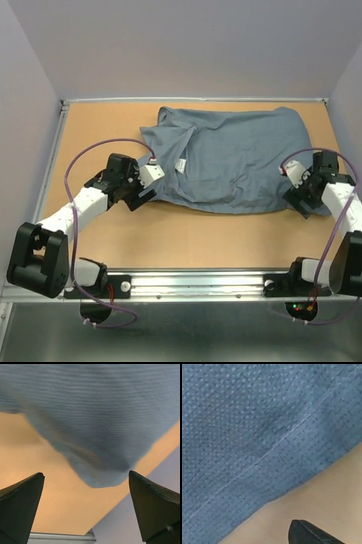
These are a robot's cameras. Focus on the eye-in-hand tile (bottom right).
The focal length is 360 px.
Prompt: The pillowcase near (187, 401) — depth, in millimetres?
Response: 148

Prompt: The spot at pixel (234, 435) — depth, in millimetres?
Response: 157

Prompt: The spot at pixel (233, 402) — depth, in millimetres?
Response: 148

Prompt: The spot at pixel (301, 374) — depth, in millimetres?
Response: 141

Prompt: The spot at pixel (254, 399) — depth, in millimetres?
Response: 146

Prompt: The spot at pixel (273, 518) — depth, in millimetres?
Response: 191

